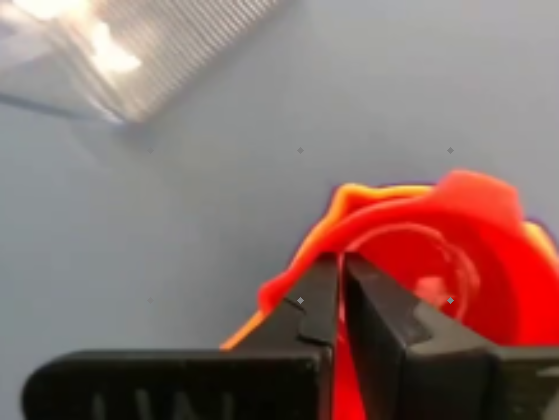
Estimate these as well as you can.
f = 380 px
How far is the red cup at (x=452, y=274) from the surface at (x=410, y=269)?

1.5 cm

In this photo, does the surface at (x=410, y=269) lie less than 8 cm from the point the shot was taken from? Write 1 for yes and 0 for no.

0

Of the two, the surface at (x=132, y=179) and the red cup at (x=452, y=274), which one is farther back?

the surface at (x=132, y=179)

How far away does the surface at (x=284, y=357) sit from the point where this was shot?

3.7 cm

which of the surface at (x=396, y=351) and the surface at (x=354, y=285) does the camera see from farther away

the surface at (x=354, y=285)

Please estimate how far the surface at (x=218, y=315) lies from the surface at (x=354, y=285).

12.2 cm

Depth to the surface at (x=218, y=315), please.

19.2 cm

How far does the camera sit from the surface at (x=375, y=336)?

7.0 cm

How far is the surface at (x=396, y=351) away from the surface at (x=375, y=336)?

1.1 cm

